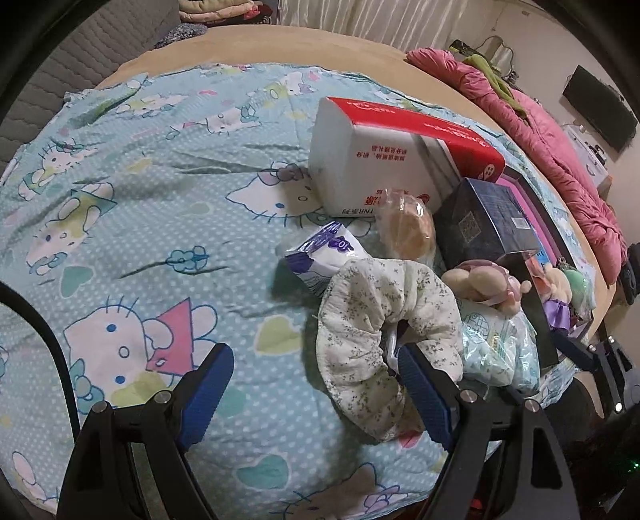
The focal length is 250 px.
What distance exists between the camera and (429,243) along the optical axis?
5.98 inches

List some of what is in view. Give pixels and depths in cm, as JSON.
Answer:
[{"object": "red-and-white tissue box", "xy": [392, 159], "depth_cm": 15.1}, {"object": "cartoon-cat bedsheet", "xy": [160, 200], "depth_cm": 17.0}, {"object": "dark blue box", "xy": [485, 224], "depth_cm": 15.4}, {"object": "purple-white packet", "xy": [323, 255], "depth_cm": 14.7}, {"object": "floral cream scrunchie", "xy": [379, 320], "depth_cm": 12.9}]

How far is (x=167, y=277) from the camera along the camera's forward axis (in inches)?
5.36

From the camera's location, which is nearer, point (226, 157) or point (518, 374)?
point (518, 374)

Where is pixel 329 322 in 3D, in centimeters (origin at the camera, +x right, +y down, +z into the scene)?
(0.7, 2.3, 13.2)

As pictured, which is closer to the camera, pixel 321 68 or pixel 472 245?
pixel 472 245

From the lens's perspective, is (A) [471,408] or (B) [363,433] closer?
(A) [471,408]

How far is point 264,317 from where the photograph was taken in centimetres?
14.2

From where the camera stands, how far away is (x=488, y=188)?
165 mm

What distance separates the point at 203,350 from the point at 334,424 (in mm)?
83

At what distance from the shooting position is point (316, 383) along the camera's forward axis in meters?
0.129

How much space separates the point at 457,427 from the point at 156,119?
0.397 m

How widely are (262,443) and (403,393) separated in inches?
3.04

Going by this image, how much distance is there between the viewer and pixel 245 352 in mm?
129

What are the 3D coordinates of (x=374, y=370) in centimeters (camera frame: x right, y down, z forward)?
(3.0, 4.9, 12.4)

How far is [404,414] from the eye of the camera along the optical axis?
108 mm

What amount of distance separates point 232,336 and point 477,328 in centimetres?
16.5

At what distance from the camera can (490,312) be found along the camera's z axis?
14.6 centimetres
